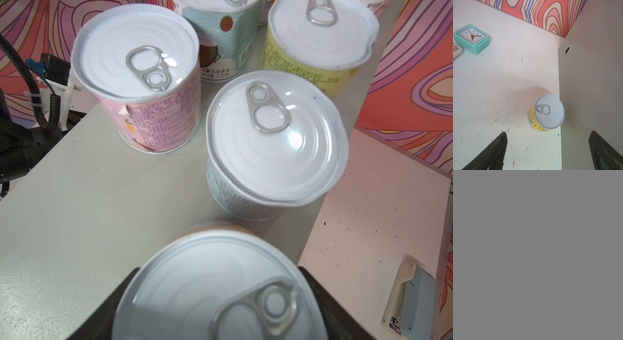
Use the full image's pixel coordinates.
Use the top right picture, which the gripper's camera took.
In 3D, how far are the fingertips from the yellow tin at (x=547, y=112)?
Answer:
I estimate 12.0 cm.
